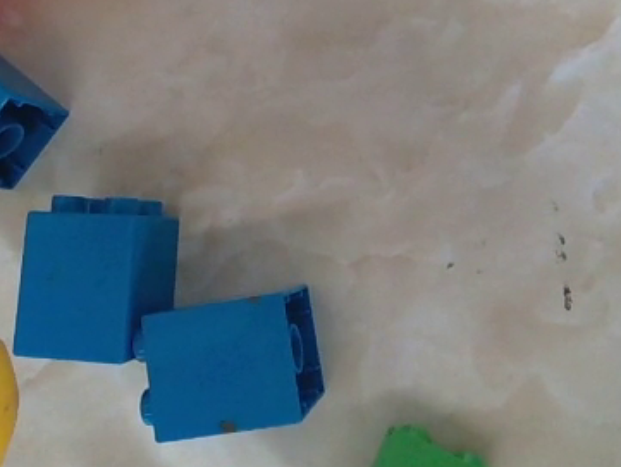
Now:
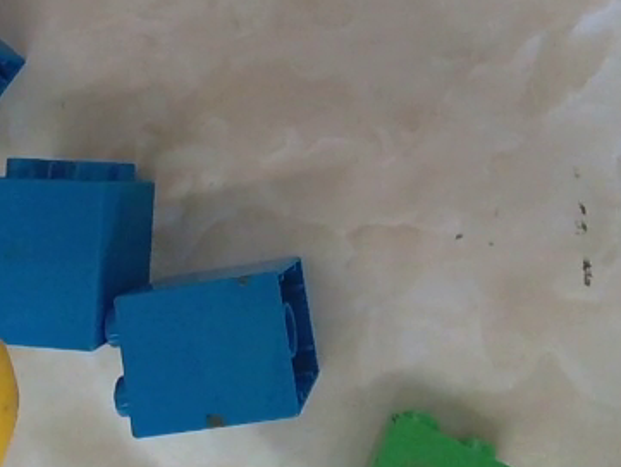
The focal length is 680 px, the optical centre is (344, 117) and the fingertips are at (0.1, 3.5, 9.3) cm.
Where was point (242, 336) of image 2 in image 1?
[252, 350]
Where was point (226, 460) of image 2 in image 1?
out of view
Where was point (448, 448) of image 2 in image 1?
[440, 459]
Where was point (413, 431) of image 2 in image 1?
[408, 443]
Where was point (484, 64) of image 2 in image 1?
[470, 110]
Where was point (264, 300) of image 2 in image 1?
[271, 320]
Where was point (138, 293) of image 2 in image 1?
[162, 313]
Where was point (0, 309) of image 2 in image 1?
[43, 330]
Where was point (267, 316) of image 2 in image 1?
[274, 334]
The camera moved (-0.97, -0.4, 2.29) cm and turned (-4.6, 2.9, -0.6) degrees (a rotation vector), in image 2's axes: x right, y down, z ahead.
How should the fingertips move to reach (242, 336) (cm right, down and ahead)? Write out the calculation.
In image 1: (252, 350)
Lens distortion: small
Without the rotation = (252, 350) rotated by (4.6, -2.9, 0.6) degrees = (217, 291)
Disparity in y = 291 - 336 = -45 px
Pixels from centre = 291 - 117 = 174 px
Depth = (focal length * move down - pixels from centre * move ahead) / disparity = (680 * (-0.4) - 174 * 2.29) / (-45) = (-272 - 398.46) / (-45) = -670.46 / (-45) = 14.9 cm
Right of the camera = (x - centre x) * depth / focal length = (242 - 344) * 14.9 / 680 = -2.2 cm
Down from the camera = (y - centre y) * depth / focal length = (336 - 117) * 14.9 / 680 = 4.8 cm
From the fingertips = (right, down, depth) - fingertips = (-2.2, 4.8, 14.9) - (0.1, 3.5, 9.3) = (-2.3, 1.3, 5.6) cm
Is that point where the fingertips would close? no
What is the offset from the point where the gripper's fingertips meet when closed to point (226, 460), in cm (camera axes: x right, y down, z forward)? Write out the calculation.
In image 1: out of view, so can't triangulate
Estimated depth ≈ 17.8 cm
Right of the camera = (x - centre x) * depth / focal length = (226 - 344) * 17.8 / 680 = -3.1 cm
Down from the camera = (y - centre y) * depth / focal length = (460 - 117) * 17.8 / 680 = 9.0 cm
From the fingertips = (right, down, depth) - fingertips = (-3.1, 9.0, 17.8) - (0.1, 3.5, 9.3) = (-3.2, 5.5, 8.5) cm
Is that point where the fingertips would close? no
